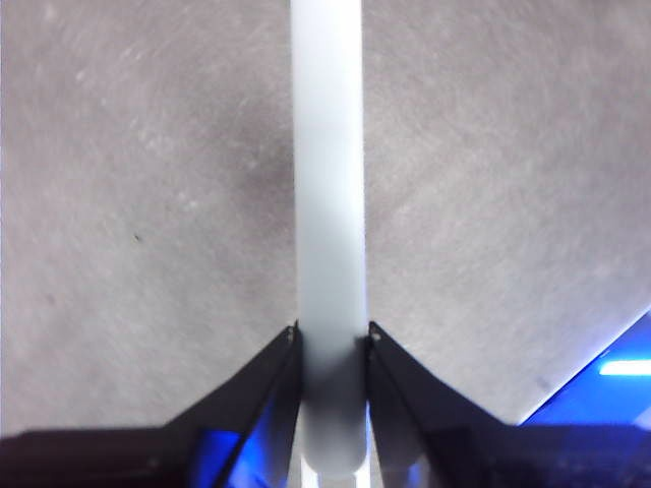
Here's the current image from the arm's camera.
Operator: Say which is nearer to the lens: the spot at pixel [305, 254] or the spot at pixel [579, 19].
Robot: spot at pixel [305, 254]
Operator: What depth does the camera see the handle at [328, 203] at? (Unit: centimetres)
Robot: 11.2
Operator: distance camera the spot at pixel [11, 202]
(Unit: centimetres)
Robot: 33.8
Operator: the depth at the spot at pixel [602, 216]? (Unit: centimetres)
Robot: 29.3
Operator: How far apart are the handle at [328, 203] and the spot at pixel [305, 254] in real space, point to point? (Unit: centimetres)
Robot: 1.4
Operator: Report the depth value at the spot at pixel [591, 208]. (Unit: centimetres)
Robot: 29.4
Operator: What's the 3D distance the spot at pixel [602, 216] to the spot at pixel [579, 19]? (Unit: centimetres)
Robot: 13.8
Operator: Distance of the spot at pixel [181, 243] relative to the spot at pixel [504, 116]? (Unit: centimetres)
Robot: 23.5
